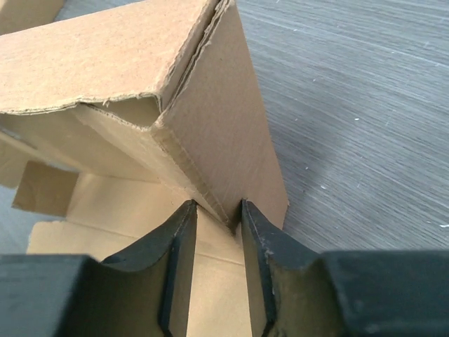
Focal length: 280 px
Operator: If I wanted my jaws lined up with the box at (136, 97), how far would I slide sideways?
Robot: Looks like 0.023 m to the left.
